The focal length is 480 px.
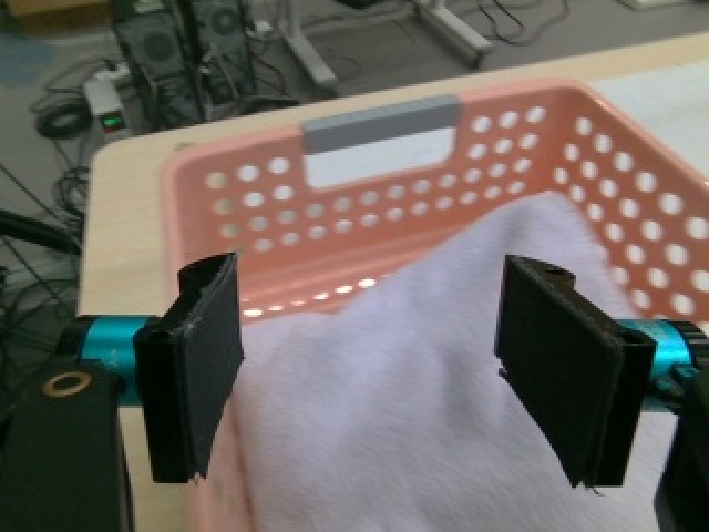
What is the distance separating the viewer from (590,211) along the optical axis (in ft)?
0.864

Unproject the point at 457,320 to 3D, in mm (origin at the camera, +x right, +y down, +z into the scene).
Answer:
(44, 24, 213)

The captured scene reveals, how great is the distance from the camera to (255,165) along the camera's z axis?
225 millimetres

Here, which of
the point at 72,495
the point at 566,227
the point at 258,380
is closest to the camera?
the point at 72,495

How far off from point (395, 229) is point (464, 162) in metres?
0.051

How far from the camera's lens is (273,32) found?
1.861 m

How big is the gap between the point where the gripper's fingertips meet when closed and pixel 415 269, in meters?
0.117

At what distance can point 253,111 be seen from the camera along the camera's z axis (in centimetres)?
151.9

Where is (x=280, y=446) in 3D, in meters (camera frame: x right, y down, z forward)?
(-0.029, 0.069, 0.183)

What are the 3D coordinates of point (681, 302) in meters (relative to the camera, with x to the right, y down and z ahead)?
(0.149, 0.017, 0.229)

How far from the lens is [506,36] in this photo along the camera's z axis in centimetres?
185.6

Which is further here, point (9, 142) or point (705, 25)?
point (705, 25)

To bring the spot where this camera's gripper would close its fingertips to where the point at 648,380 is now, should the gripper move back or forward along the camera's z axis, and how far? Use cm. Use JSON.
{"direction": "back", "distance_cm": 4.1}

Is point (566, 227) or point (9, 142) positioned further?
point (9, 142)

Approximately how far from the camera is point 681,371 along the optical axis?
0.255 ft

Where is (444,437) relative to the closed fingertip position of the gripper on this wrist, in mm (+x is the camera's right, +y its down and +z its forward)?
(32, 58, 72)

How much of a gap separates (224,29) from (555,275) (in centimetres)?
154.5

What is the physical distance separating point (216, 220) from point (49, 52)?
7.558 ft

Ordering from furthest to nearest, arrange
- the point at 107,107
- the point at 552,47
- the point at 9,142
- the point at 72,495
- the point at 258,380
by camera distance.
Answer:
the point at 552,47, the point at 9,142, the point at 107,107, the point at 258,380, the point at 72,495

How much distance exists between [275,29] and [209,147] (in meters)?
1.871

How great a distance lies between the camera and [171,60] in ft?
4.255

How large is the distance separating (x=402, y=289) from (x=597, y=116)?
12.7 cm

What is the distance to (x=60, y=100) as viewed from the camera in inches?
67.61

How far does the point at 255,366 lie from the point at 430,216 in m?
0.130

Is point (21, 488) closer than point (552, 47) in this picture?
Yes

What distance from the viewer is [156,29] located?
48.58 inches

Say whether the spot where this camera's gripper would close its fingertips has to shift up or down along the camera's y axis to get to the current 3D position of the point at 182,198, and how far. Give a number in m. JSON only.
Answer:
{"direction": "up", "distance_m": 0.038}
